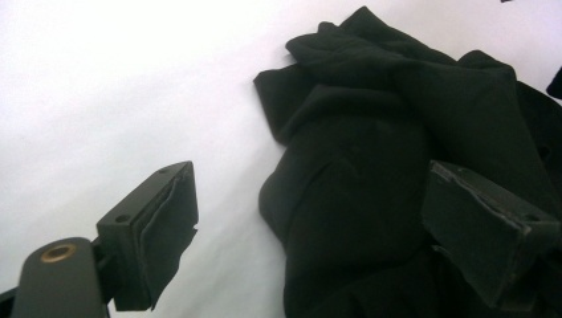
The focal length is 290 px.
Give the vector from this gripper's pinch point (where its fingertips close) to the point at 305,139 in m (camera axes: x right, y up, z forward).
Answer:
(0.003, 0.018, 0.039)

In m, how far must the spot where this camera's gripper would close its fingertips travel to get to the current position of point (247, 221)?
0.057

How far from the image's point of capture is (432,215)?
0.268ft

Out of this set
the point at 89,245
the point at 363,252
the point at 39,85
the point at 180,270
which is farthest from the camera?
the point at 39,85

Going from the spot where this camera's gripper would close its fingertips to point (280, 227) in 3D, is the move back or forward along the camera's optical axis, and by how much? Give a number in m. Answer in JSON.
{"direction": "forward", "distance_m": 0.032}

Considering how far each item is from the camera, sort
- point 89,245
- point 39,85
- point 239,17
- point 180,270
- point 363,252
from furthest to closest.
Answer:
1. point 239,17
2. point 39,85
3. point 180,270
4. point 363,252
5. point 89,245

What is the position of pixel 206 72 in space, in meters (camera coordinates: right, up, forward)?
(-0.052, 0.060, 0.198)

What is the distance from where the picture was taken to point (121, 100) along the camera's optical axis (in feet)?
0.580

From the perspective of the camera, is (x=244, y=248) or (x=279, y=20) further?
(x=279, y=20)

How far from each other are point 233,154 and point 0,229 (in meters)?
0.116

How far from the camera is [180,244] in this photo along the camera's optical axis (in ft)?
0.265

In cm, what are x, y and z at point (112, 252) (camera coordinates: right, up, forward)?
(-3.6, -2.0, 6.1)

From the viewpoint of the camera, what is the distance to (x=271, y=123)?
18.7 centimetres

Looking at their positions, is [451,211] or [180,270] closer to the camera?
[451,211]

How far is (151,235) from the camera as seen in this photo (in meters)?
0.067

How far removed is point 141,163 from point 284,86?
101 millimetres

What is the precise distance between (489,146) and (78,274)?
13.6 cm

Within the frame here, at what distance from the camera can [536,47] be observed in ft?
0.953

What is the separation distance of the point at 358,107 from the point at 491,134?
60 millimetres

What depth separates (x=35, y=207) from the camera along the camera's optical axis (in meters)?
0.140

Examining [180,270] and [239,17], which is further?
[239,17]

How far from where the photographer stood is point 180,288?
136 millimetres

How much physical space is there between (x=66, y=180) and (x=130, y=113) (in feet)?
0.166

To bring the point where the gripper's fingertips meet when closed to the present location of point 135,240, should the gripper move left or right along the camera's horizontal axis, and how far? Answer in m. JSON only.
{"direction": "left", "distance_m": 0.041}

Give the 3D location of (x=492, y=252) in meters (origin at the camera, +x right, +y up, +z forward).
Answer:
(0.046, -0.020, 0.062)

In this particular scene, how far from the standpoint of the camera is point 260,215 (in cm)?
15.9
